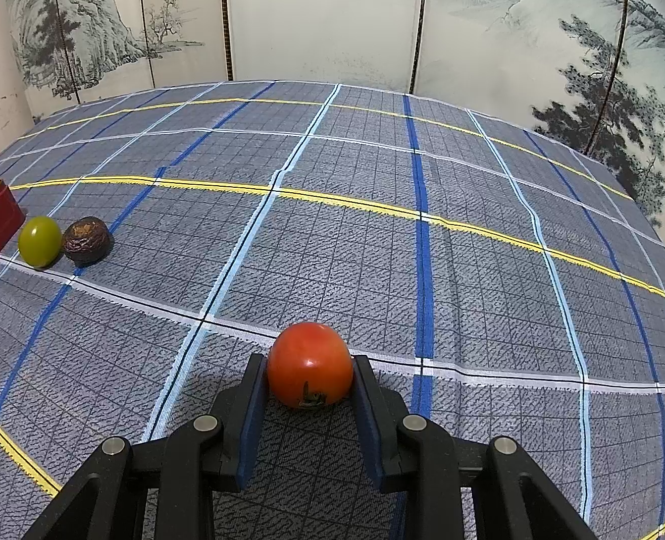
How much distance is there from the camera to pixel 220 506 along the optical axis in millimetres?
83

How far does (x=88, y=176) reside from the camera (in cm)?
23.1

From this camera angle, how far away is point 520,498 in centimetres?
4.5

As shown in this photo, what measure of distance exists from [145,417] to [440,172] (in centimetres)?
27.2

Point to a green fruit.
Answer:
[39, 240]

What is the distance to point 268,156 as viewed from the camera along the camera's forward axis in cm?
24.8

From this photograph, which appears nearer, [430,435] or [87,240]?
[430,435]

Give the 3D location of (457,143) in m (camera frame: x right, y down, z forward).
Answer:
(0.142, -0.142, 0.307)

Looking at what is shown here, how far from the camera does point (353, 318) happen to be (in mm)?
145

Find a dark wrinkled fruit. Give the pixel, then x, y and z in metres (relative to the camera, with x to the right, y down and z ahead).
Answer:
(86,240), at (-0.149, -0.020, 0.145)

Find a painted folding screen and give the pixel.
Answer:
(308,12)

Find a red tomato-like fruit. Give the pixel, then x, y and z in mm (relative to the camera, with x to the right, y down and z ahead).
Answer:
[310,365], at (-7, 31, 98)

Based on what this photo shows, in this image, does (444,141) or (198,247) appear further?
(444,141)

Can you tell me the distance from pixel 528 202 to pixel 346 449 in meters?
0.258

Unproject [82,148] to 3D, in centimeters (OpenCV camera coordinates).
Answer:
(-32.4, -16.9, 28.7)

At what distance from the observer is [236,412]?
0.078 m

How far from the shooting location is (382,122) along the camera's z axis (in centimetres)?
32.3

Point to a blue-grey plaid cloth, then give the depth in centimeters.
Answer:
[358,255], 17.4 centimeters

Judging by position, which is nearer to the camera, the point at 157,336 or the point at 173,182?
the point at 157,336

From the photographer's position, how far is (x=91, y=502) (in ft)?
0.128

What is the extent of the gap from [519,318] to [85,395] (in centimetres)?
22.9

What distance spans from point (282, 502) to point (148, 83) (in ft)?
4.447
